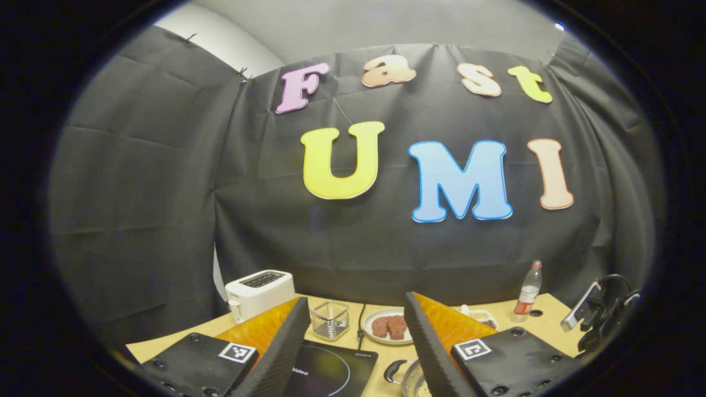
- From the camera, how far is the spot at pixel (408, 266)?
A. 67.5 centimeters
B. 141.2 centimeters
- A. 67.5 centimeters
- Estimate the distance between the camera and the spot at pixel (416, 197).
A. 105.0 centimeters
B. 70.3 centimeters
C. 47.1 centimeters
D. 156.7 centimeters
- B. 70.3 centimeters
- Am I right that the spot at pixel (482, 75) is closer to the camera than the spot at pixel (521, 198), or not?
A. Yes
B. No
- B. No
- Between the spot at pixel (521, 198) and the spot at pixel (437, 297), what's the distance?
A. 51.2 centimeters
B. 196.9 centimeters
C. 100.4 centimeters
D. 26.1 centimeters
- A. 51.2 centimeters
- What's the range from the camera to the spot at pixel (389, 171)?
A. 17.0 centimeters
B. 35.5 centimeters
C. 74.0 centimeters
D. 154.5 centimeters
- C. 74.0 centimeters
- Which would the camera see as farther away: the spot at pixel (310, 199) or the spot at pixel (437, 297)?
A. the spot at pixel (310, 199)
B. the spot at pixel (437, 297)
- A. the spot at pixel (310, 199)
